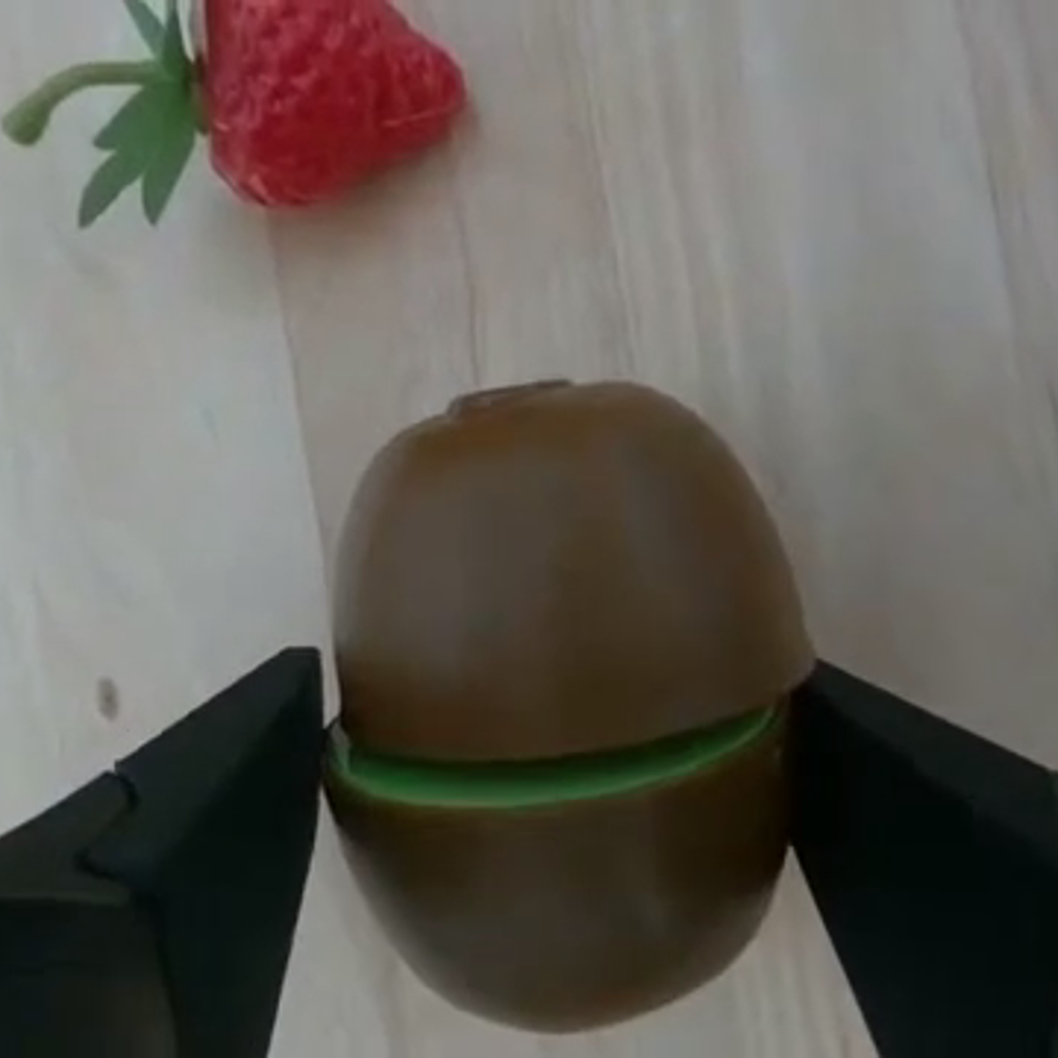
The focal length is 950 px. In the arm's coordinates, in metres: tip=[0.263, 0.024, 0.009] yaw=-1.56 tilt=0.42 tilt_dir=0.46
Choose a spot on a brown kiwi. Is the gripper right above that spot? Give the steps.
Brown kiwi: pixel (556, 692)
Where the gripper would land: (563, 704)
Offset right in the image: about 0.003 m
Offset up in the image: about 0.005 m
Image right, in the arm's axes = (cos(yaw), sin(yaw)) = (cos(-1.56), sin(-1.56)) = (0.011, -1.000)
Image up, in the arm's axes = (-sin(yaw), cos(yaw)) = (1.000, 0.011)
Move = offset right * image right + offset up * image up = 0.003 * (0.011, -1.000) + 0.005 * (1.000, 0.011) = (0.005, -0.003) m
New position = tip + move = (0.263, 0.024) + (0.005, -0.003) = (0.268, 0.021) m
Distance to move = sqrt(0.005^2 + (-0.003)^2) = 0.006 m
Lined up (within 0.02 m)? 0.006 < 0.02, so yes
